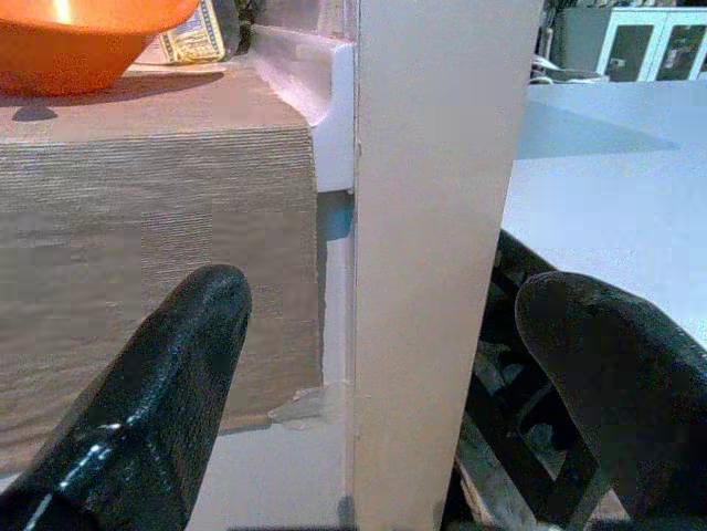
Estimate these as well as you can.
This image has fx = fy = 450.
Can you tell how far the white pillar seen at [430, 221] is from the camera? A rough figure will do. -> It's roughly 25 centimeters from the lens.
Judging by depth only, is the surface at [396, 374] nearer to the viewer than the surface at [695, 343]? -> No
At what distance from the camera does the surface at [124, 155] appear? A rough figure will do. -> It's about 19 centimeters away.
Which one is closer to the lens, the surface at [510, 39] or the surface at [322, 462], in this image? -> The surface at [510, 39], it seems.
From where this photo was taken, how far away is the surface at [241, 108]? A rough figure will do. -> The camera is 22 centimeters from the surface at [241, 108].
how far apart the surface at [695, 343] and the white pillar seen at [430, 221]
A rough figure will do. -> I get 19 centimeters.
